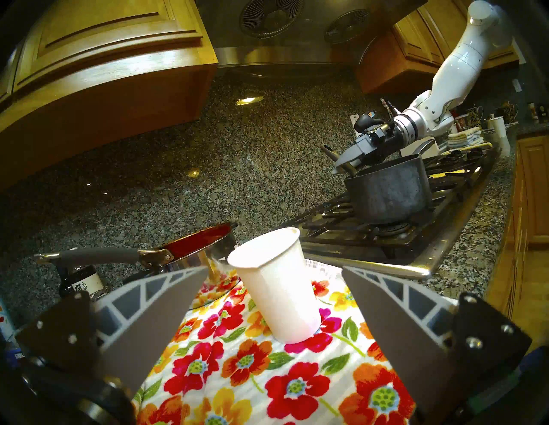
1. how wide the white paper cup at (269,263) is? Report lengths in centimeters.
6.3 cm.
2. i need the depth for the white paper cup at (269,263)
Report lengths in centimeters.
18.3 cm.
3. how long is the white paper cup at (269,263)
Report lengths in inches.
5.0 in.
